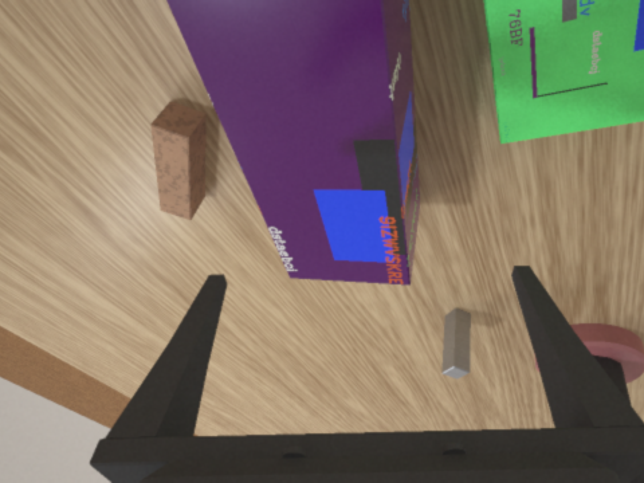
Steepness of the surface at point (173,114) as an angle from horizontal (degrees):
90 deg
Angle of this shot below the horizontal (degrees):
38 deg
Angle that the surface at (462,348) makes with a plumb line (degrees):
0 deg
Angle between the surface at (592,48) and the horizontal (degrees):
0 deg
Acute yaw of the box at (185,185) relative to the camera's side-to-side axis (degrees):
77 deg
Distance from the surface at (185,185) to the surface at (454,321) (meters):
0.241 meters
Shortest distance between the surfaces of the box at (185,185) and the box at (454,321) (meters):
0.229 meters
